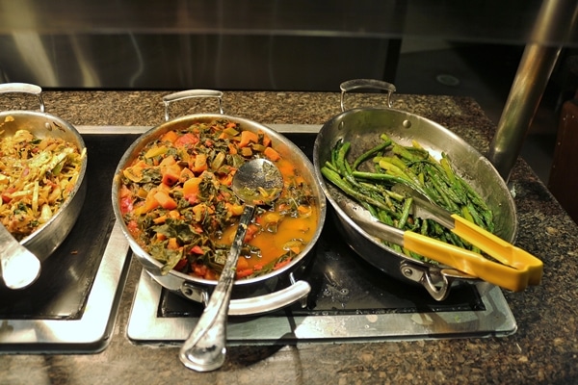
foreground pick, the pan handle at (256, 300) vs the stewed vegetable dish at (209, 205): pan handle
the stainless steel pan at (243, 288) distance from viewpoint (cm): 85
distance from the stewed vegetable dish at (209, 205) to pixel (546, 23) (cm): 55
